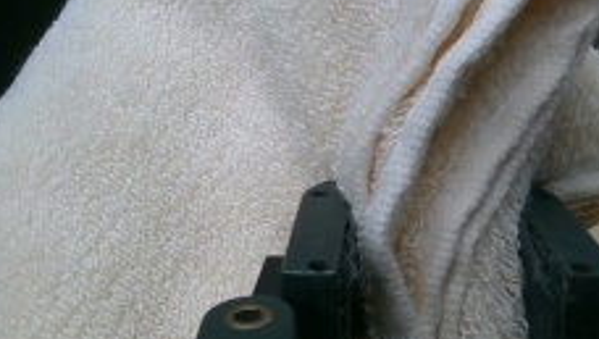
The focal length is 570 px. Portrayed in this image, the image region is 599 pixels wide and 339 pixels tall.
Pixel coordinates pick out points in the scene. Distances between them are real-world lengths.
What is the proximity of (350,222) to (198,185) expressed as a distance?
0.036 m

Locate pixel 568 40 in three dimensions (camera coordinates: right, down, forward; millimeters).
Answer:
(38, -18, 77)

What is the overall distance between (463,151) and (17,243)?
0.087 meters

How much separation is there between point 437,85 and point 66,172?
0.262 feet

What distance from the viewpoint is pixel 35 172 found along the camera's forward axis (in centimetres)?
12.6

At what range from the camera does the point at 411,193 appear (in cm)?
8.1

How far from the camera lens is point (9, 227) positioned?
120 mm

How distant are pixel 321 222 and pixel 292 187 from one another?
0.018m

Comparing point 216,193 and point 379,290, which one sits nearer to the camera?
point 379,290

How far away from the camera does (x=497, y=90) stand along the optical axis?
80mm

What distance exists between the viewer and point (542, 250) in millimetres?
75

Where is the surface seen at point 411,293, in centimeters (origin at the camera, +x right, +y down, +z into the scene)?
(1.6, 1.8, 8.0)

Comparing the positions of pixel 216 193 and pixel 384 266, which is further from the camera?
pixel 216 193

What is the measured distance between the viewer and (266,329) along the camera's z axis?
66 millimetres

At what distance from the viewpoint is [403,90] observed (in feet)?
0.271

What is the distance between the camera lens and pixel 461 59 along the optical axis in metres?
0.077

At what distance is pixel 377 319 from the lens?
83mm

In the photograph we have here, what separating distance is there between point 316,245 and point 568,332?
0.114ft

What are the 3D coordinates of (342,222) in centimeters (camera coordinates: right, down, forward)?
(0.7, 0.8, 8.3)

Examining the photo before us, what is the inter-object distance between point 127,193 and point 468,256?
2.64 inches

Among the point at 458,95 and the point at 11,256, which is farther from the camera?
the point at 11,256
